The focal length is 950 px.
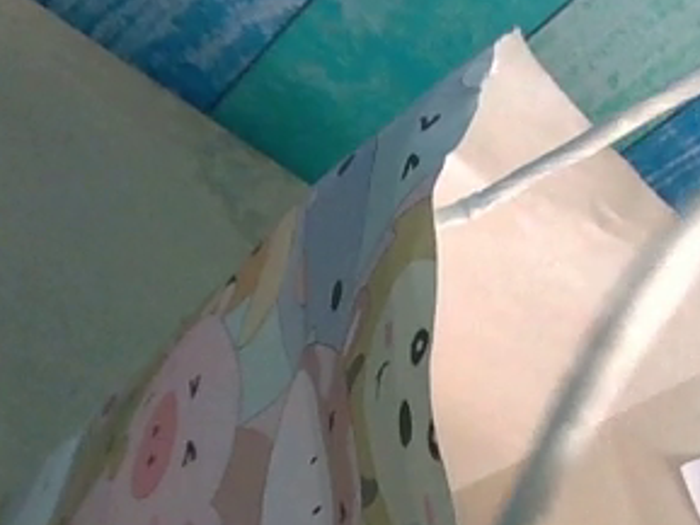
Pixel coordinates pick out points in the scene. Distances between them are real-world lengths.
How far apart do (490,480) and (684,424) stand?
0.079m

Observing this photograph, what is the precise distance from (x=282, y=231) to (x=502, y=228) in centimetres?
5.4

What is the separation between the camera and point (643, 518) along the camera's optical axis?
256 millimetres

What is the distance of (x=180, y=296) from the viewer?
464 millimetres

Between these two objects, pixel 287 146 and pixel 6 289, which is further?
pixel 287 146

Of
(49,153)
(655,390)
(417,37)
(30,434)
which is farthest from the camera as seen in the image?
(417,37)

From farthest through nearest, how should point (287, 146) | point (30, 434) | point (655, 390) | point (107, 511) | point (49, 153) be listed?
point (287, 146)
point (49, 153)
point (30, 434)
point (655, 390)
point (107, 511)

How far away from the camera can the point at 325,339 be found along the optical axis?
0.586 feet

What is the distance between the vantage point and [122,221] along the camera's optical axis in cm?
46.5

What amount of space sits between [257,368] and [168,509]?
0.037m

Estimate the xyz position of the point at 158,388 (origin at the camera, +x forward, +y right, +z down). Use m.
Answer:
(0.245, -0.047, 0.032)

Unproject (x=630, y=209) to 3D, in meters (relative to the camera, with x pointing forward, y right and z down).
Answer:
(0.213, 0.065, -0.013)

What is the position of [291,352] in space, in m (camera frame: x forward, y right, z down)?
(0.195, -0.011, 0.018)

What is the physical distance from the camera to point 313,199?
210mm

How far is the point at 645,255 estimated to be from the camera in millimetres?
224

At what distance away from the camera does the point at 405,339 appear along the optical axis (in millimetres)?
139

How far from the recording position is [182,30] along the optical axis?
0.527 metres

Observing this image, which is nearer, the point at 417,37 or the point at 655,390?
the point at 655,390

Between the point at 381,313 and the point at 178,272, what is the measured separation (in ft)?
1.083

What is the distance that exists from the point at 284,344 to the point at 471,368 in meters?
0.089

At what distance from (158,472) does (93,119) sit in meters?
0.302

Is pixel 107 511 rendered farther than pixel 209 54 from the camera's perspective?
No

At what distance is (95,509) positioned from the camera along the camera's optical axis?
0.800ft
